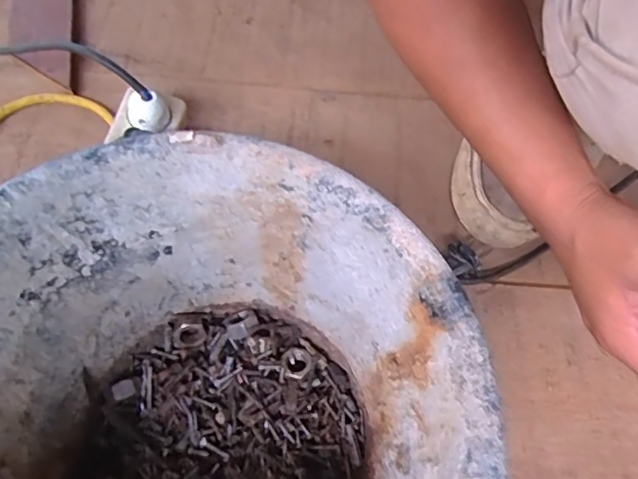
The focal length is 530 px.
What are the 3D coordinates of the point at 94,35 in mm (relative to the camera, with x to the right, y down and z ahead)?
(-237, -216, 558)

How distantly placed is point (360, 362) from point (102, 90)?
37.5 cm

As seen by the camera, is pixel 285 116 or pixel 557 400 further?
pixel 285 116

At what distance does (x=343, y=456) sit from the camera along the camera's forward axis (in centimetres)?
37.9

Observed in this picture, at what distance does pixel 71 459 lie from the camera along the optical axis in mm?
361

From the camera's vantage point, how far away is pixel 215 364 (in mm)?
406

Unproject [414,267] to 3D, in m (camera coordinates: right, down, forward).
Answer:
(0.044, 0.013, 0.247)

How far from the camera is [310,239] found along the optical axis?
0.313m

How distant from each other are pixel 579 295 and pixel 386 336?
0.113 meters

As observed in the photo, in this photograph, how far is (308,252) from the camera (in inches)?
12.73

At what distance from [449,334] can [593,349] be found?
269 millimetres

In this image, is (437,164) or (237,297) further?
(437,164)

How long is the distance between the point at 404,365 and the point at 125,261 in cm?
18.6

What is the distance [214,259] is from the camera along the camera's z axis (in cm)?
36.1

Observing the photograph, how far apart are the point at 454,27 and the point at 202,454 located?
32.2cm

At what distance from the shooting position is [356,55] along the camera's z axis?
558 millimetres

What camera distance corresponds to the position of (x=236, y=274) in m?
0.378

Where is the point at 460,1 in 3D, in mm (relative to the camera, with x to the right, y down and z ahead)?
(87, -146, 318)

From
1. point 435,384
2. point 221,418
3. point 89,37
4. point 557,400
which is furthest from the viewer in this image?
point 89,37

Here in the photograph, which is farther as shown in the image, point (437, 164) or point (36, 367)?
point (437, 164)

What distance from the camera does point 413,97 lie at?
0.529 m

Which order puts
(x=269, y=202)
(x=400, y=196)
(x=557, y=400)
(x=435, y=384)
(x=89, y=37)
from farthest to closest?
1. (x=89, y=37)
2. (x=400, y=196)
3. (x=557, y=400)
4. (x=269, y=202)
5. (x=435, y=384)

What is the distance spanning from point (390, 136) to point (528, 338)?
0.225 metres
